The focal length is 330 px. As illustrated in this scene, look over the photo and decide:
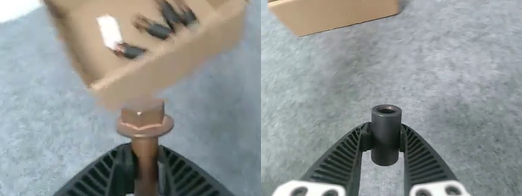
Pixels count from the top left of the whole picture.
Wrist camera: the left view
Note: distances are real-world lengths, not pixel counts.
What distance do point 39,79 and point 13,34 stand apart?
0.308ft

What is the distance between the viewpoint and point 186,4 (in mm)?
430

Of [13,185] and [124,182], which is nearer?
[124,182]

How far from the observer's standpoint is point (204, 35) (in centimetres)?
33.4

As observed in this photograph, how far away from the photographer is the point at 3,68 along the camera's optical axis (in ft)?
1.481

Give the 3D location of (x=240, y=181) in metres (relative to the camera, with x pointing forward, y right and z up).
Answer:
(0.315, 0.109, -0.082)

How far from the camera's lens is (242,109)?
34.8cm

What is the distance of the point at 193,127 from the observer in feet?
1.154

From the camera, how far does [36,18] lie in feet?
1.585

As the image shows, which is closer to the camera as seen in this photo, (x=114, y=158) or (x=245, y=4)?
(x=114, y=158)

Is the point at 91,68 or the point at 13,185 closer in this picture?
the point at 13,185

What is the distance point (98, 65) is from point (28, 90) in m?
0.093

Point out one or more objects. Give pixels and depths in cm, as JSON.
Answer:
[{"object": "bolt", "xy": [143, 142], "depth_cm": 11.7}]

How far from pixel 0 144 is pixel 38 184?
73 millimetres

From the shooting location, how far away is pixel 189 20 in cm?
40.1

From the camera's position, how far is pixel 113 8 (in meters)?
0.454

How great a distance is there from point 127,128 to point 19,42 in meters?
0.390

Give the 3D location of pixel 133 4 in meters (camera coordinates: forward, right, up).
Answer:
(0.449, 0.005, 0.127)
